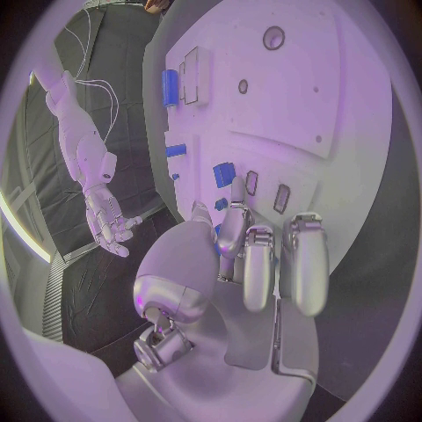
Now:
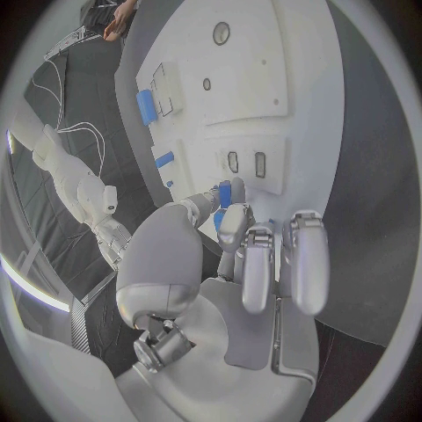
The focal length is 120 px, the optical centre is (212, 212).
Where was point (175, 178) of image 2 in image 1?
[182, 173]
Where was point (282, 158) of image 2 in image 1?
[308, 202]
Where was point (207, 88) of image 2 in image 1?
[243, 91]
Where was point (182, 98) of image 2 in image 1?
[210, 92]
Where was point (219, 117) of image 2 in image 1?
[248, 128]
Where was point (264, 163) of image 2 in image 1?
[286, 199]
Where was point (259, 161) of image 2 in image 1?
[281, 194]
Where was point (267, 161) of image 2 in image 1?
[291, 198]
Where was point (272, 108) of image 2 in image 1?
[311, 144]
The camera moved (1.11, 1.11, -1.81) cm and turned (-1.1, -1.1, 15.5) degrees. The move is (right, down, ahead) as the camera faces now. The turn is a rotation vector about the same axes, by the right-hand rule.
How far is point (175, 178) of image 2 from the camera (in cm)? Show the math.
Same point in image 1: (182, 173)
Lens distortion: too large to triangulate
Estimated depth ~ 27.9 cm
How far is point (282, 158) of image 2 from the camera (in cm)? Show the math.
Same point in image 1: (308, 202)
Lens distortion: too large to triangulate
Estimated depth ~ 10.0 cm
